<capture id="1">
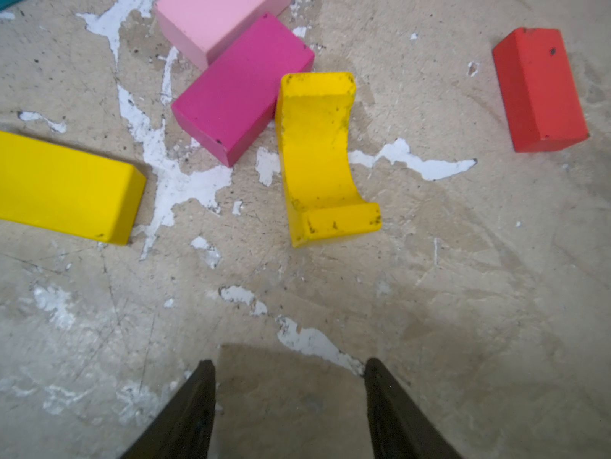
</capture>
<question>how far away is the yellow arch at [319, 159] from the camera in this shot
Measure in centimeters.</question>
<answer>11.1 cm</answer>
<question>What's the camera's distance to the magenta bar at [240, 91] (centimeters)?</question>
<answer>10.5 cm</answer>
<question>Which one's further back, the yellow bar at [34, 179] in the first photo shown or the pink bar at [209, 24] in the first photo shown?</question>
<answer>the pink bar</answer>
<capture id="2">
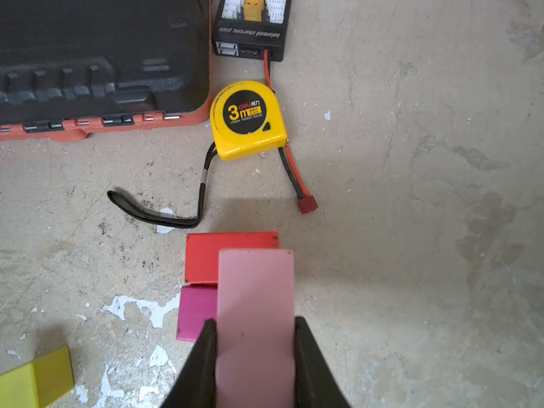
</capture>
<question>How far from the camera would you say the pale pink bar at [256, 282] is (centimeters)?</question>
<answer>9.1 cm</answer>
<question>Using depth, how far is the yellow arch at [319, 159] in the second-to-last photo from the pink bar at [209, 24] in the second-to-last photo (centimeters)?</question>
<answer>7.1 cm</answer>
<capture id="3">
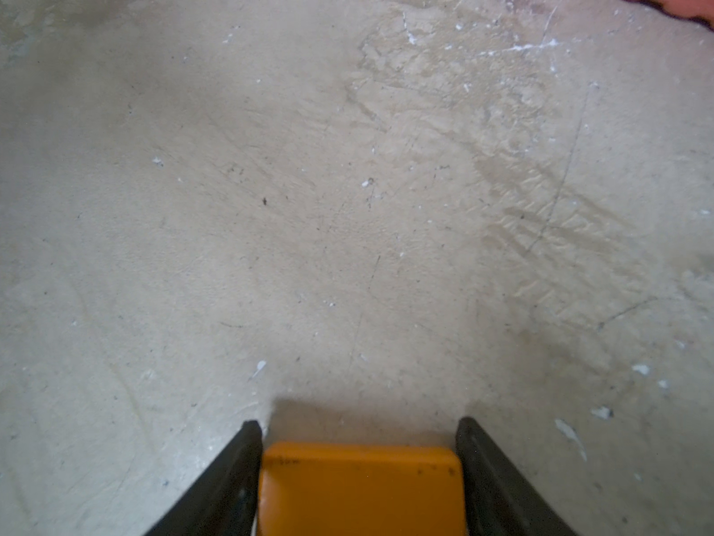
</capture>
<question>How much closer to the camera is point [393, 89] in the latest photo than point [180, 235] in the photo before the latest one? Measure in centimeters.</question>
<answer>5.3 cm</answer>
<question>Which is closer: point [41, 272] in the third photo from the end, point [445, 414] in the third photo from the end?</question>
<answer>point [41, 272] in the third photo from the end</answer>
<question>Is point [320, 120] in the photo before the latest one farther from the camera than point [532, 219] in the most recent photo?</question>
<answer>yep</answer>
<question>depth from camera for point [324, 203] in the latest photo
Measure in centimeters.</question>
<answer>12.2 cm</answer>
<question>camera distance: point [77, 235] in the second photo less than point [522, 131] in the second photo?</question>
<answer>yep</answer>
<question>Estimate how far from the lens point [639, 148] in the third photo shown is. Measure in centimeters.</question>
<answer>12.0 cm</answer>
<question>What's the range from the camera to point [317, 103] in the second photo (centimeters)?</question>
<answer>21.4 cm</answer>
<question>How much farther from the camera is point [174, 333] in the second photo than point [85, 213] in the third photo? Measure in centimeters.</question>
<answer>4.5 cm</answer>
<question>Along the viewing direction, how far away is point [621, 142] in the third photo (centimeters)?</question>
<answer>12.1 cm</answer>
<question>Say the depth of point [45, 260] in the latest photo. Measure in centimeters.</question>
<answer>12.3 cm</answer>
